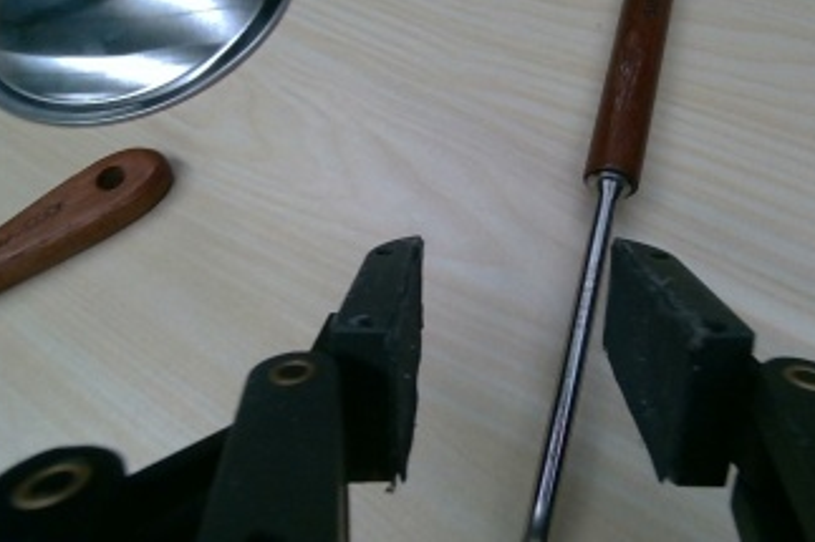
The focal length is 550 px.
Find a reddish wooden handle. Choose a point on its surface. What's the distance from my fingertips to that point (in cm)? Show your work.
Where the fingertips would meet: pixel (504, 271), depth ≈ 11.2 cm
Reddish wooden handle: pixel (624, 122), depth ≈ 17.1 cm
Ahead = object depth − fingertip depth = 17.1 − 11.2 = 5.9 cm
Right of the fingertips ≈ 4.2 cm
Down from the fingertips ≈ -4.3 cm
Straight-line distance = √(ahead² + right² + down²) = √(5.9² + 4.2² + (-4.3)²) = 8.4 cm
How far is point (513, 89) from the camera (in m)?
0.205
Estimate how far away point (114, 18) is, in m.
0.228
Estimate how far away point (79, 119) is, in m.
0.214
